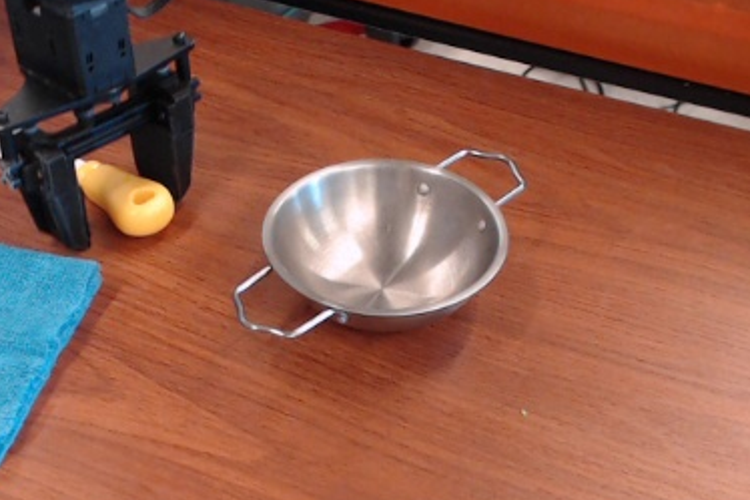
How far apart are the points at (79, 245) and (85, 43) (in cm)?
8.6
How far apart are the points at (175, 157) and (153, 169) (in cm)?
2.1
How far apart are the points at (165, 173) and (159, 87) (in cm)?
4.0
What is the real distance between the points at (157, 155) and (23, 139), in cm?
7.5
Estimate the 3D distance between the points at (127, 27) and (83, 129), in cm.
4.6
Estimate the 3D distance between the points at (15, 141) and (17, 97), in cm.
2.0
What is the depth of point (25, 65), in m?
0.503
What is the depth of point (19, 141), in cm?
48.3
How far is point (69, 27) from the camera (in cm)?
46.5
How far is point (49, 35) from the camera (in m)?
0.478
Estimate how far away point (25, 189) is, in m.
0.508
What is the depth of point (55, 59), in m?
0.483
